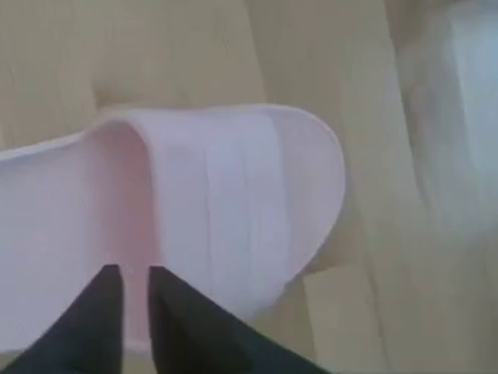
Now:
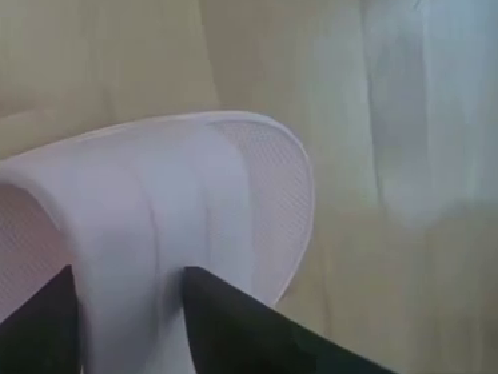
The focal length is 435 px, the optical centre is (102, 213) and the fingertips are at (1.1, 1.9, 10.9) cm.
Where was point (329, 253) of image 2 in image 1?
[373, 238]
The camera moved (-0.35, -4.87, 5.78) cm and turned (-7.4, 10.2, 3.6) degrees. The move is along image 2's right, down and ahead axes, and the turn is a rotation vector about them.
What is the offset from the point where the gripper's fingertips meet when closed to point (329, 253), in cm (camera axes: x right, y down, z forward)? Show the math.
In image 1: (373, 238)
Lens distortion: small
Without the rotation = (373, 238) rotated by (7.4, -10.2, -3.6) degrees = (275, 169)
Shift in y = 169 − 253 = -84 px
Pixels from centre = 169 − 213 = -44 px
Depth = (focal length × move down − pixels from centre × move ahead) ÷ shift = (435 × (-4.87) − (-44) × 5.78) ÷ (-84) = (-2118.45 − (-254.32)) ÷ (-84) = -1864.13 ÷ (-84) = 22.2 cm
Right of the camera = (x − centre x) × depth ÷ focal length = (329 − 102) × 22.2 ÷ 435 = 11.6 cm
Down from the camera = (y − centre y) × depth ÷ focal length = (253 − 213) × 22.2 ÷ 435 = 2.0 cm
From the fingertips = (right, down, depth) − fingertips = (11.6, 2.0, 22.2) − (1.1, 1.9, 10.9) = (10.5, 0.1, 11.3) cm
Between the fingers? no
